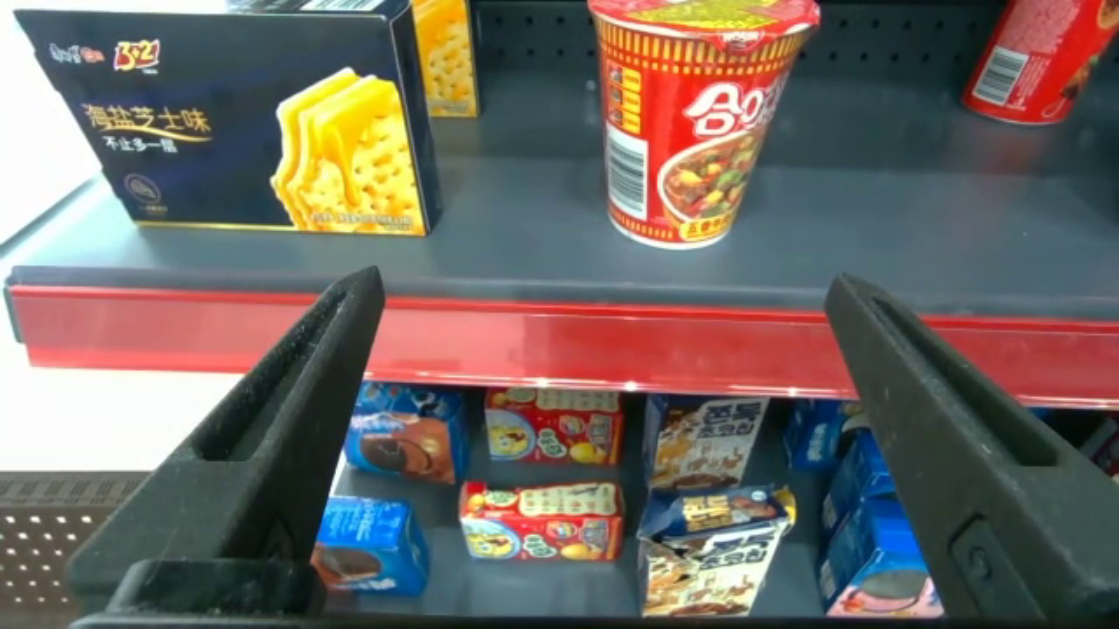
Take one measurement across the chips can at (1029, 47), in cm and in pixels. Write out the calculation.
Real size ≈ 6.0 cm
Endpoints: (995, 30), (1087, 76)
Size in pixels = √((1087 − 995)² + (76 − 30)²) = 103 px
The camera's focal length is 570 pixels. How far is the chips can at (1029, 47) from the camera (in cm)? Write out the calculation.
Depth = focal length × real size / size in pixels = 570 × 6.0 / 103 = 33.2 cm
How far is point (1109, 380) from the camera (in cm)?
23.2
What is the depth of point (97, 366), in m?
0.252
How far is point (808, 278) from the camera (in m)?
0.237
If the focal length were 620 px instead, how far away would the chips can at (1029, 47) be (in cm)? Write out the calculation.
Depth = focal length × real size / size in pixels = 620 × 6.0 / 103 = 36.1 cm
